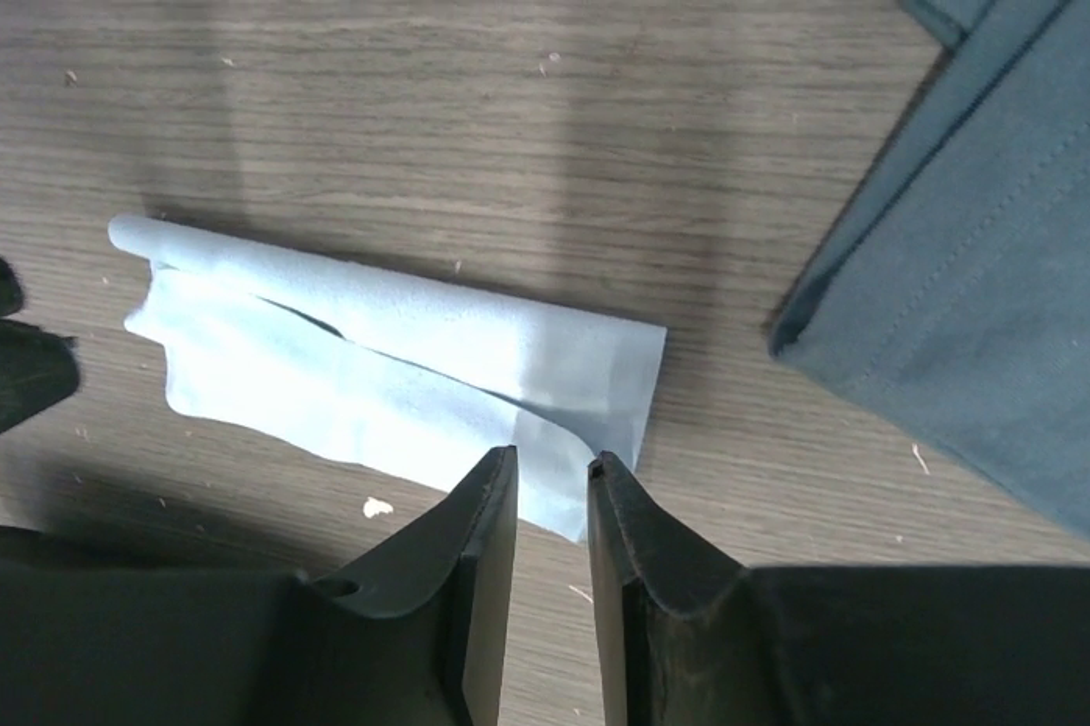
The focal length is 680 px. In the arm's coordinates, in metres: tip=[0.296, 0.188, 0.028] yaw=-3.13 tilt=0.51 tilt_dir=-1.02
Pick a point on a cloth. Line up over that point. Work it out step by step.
Cloth: pixel (396, 370)
Going straight down, the gripper lands at: (562, 437)
Gap right in the image: about -0.043 m
Gap up in the image: about 0.012 m
Image right, in the arm's axes = (cos(yaw), sin(yaw)) = (cos(-3.13), sin(-3.13)) = (-1.000, -0.012)
Image up, in the arm's axes = (-sin(yaw), cos(yaw)) = (0.012, -1.000)
Move = gap right * image right + gap up * image up = -0.043 * (-1.000, -0.012) + 0.012 * (0.012, -1.000) = (0.043, -0.011) m
Target = tip + move = (0.296, 0.188) + (0.043, -0.011) = (0.339, 0.177) m
Distance to move = sqrt(0.043^2 + (-0.011)^2) = 0.044 m
Lined up before moving (within 0.02 m)? 0.044 >= 0.02, so no
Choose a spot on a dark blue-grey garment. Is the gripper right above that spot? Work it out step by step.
Dark blue-grey garment: pixel (1008, 307)
Going straight down, the gripper lands at: (562, 437)
Gap right in the image: about 0.084 m
Gap up in the image: about 0.040 m
Image right, in the arm's axes = (cos(yaw), sin(yaw)) = (cos(-3.13), sin(-3.13)) = (-1.000, -0.012)
Image up, in the arm's axes = (-sin(yaw), cos(yaw)) = (0.012, -1.000)
Move = gap right * image right + gap up * image up = 0.084 * (-1.000, -0.012) + 0.040 * (0.012, -1.000) = (-0.084, -0.041) m
Target = tip + move = (0.296, 0.188) + (-0.084, -0.041) = (0.212, 0.147) m
Distance to move = sqrt((-0.084)^2 + (-0.041)^2) = 0.093 m
Lined up (within 0.02 m)? 0.093 >= 0.02, so no
